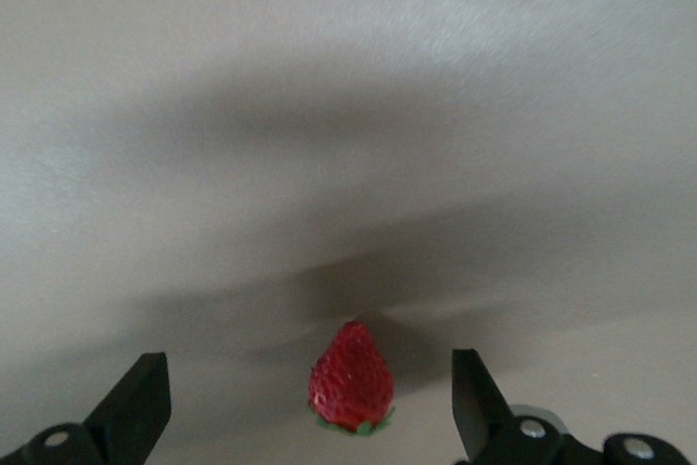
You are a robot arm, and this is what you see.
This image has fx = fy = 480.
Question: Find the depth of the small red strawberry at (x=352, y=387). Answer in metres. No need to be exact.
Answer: 0.16

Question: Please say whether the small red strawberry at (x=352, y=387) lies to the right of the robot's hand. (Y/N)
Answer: Y

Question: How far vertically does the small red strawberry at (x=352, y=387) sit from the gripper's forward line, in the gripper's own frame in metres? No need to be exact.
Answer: 0.01 down

